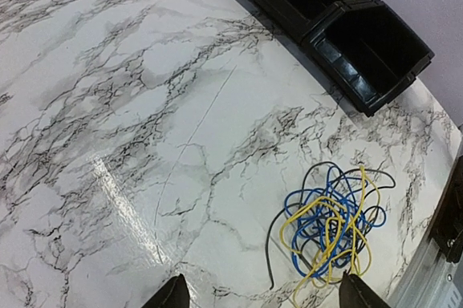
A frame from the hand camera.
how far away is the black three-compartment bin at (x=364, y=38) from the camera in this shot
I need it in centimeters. 40.3 centimetres
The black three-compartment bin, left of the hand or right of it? right
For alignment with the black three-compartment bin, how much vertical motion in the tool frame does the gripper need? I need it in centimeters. up by 8.8 centimetres
